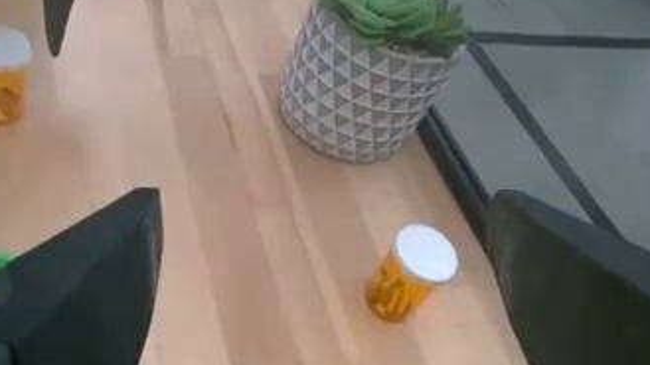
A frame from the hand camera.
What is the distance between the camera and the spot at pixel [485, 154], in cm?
Estimated at 215.7 cm.

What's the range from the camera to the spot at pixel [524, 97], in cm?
Looks like 245.0 cm.

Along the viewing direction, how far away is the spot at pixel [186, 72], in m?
Maybe 0.588 m.

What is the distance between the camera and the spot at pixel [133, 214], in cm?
It's roughly 9.8 cm from the lens.

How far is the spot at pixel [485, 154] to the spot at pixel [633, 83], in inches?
Around 40.9 in, point to point.

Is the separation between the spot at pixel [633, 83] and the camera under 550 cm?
Yes.

